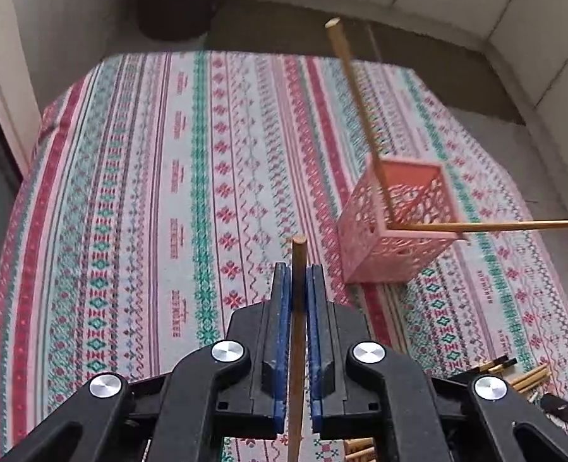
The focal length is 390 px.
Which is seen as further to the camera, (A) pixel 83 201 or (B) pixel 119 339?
(A) pixel 83 201

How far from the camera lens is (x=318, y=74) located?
19.16 inches

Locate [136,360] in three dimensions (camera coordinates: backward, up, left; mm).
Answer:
(-280, -104, 115)

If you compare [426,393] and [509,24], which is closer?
[426,393]

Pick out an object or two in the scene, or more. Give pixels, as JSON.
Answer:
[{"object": "pink lattice plastic basket", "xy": [396, 220]}]

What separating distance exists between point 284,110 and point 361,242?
0.210 metres

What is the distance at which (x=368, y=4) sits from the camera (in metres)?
1.066

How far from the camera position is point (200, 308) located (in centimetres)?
31.4

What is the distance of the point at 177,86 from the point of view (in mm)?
439

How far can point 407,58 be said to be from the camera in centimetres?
106.8

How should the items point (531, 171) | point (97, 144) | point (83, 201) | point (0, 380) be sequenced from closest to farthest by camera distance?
point (0, 380), point (83, 201), point (97, 144), point (531, 171)

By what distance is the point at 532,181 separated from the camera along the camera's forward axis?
89.0 centimetres

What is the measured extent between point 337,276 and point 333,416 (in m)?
0.293

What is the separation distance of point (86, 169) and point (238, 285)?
0.645 ft

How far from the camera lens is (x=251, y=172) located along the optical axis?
397 millimetres

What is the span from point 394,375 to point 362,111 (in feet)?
0.719

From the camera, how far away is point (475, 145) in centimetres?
51.8

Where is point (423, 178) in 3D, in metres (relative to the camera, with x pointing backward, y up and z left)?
(-0.321, 0.044, -0.121)
